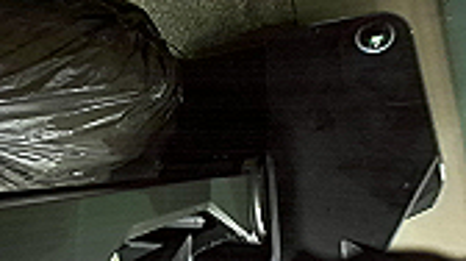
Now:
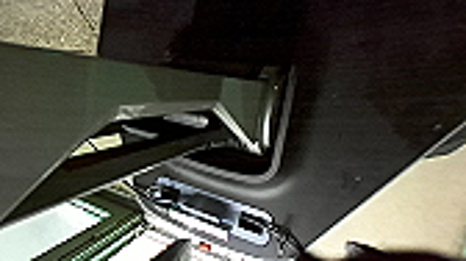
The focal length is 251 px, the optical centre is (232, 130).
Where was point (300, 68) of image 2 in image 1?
[276, 155]
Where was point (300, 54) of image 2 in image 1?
[273, 144]
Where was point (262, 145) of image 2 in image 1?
[259, 234]
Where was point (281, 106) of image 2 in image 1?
[268, 193]
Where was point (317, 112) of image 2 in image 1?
[301, 191]
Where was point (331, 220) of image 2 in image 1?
out of view
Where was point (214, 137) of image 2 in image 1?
[213, 235]
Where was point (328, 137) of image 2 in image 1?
[318, 213]
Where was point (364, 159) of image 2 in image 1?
[357, 228]
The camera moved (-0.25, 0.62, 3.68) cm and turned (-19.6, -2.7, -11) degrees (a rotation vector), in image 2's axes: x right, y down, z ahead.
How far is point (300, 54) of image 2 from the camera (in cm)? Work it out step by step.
In image 1: (273, 144)
Lens distortion: small
Corrected for the turn = (273, 144) rotated by (19.6, 2.7, 11) degrees = (292, 66)
Disparity in y = 66 - 54 = 12 px
Pixels from centre = 66 - 130 = -64 px
Depth = (focal length * move down - pixels from centre * move ahead) / disparity = (251 * 0.62 - (-64) * 3.68) / 12 = (155.62 - (-235.52)) / 12 = 391.14 / 12 = 32.6 cm
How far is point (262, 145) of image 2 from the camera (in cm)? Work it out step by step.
In image 1: (259, 234)
Lens distortion: small
Corrected for the turn = (259, 234) rotated by (19.6, 2.7, 11) degrees = (257, 147)
Disparity in x = 257 - 262 = -5 px, too small to triangulate
Depth ~ 29.9 cm
